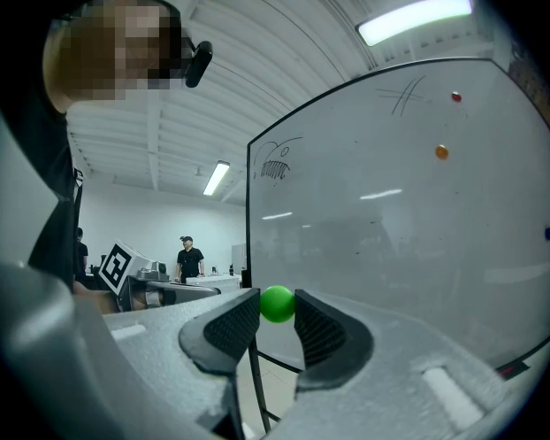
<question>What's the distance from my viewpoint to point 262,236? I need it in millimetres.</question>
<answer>438mm</answer>
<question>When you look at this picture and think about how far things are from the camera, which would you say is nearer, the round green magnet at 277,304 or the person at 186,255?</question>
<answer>the round green magnet</answer>
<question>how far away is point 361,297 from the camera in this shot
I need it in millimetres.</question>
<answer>226mm</answer>
